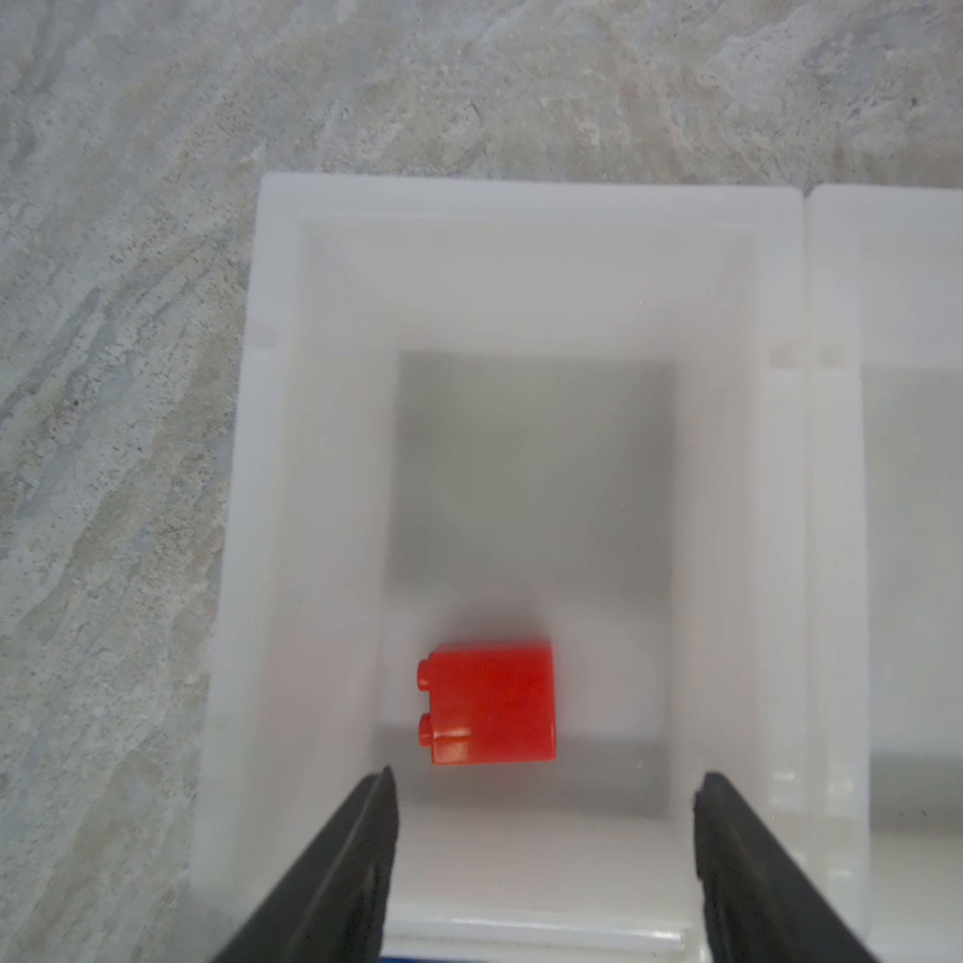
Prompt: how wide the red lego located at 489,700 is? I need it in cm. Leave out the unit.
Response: 3.9

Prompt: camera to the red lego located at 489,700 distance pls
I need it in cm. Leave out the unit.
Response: 16.4

